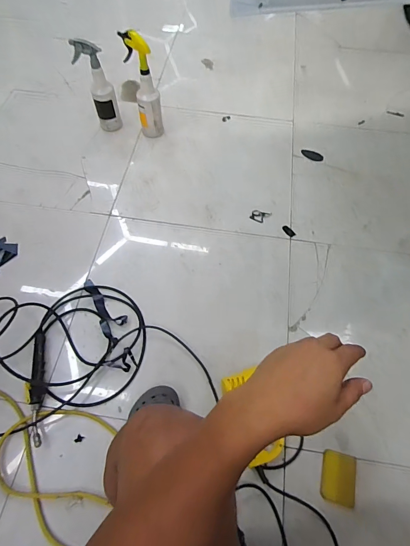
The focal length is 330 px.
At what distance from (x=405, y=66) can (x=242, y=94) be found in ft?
2.78

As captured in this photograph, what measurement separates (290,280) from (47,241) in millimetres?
805

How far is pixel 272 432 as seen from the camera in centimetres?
28.0

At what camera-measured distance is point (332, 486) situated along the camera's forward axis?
753mm

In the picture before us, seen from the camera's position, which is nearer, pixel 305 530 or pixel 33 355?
pixel 305 530

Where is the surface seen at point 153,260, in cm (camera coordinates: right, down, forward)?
(-15.9, -3.8, 101.6)

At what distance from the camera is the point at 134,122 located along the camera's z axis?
1338mm

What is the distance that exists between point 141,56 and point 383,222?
97.0 cm

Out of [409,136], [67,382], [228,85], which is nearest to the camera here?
[67,382]

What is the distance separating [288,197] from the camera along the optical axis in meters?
1.17

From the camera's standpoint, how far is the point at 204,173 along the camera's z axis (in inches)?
48.22

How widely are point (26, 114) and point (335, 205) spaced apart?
1.33 m

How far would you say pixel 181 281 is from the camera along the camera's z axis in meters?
1.01

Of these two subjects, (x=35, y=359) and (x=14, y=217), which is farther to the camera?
(x=14, y=217)

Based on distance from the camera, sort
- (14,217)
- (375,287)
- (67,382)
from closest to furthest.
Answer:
(67,382), (375,287), (14,217)

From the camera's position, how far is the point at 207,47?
1.66 meters

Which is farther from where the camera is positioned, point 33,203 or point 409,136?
point 409,136

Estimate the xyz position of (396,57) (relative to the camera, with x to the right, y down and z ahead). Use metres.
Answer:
(0.950, -1.072, 1.641)

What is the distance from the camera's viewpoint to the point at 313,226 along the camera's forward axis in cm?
110.6

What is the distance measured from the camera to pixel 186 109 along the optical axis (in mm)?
1407

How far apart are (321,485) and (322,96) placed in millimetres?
1594

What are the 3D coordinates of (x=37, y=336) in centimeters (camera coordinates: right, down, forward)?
(-45.7, 17.4, 90.0)

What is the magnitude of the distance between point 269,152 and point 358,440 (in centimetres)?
102.6
